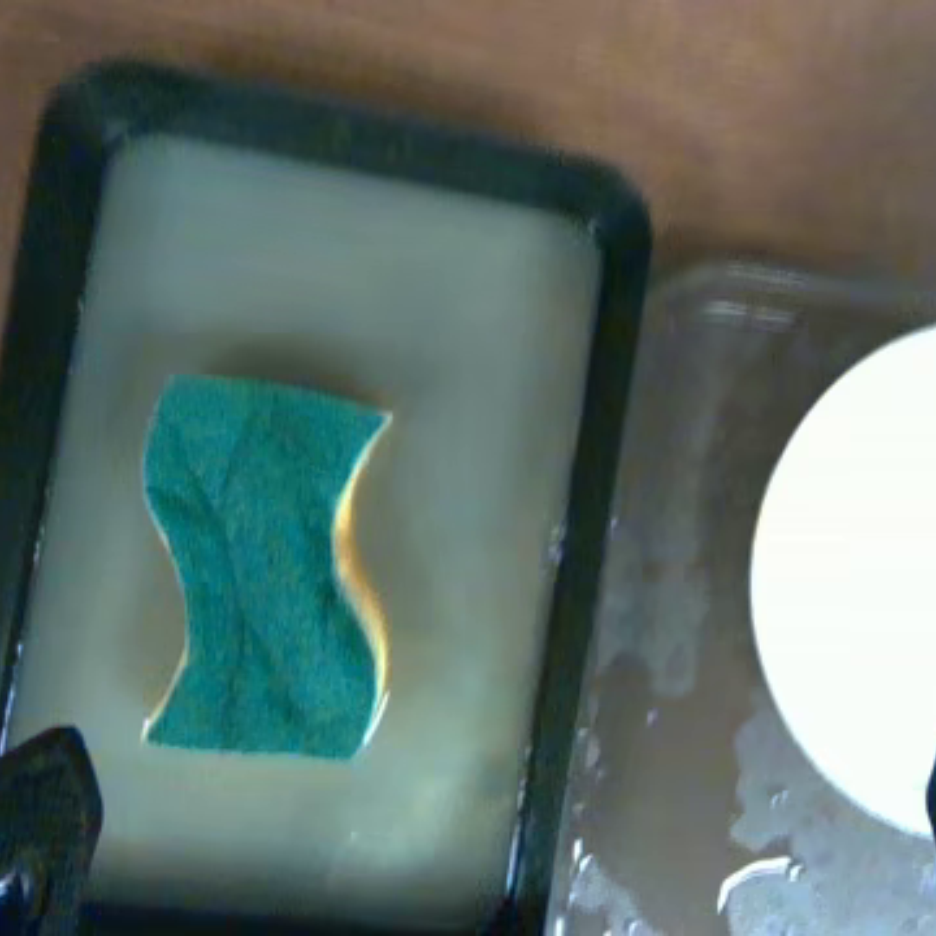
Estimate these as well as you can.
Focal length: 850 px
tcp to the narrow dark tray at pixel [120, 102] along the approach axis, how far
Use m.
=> 0.218 meters forward.
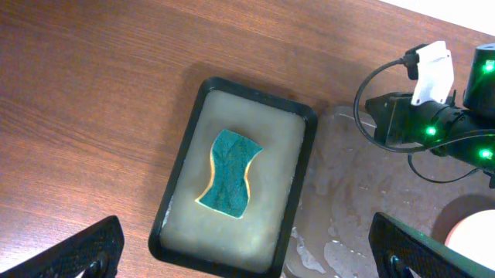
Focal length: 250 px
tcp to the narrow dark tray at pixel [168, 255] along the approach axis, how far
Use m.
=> 0.172 meters forward.
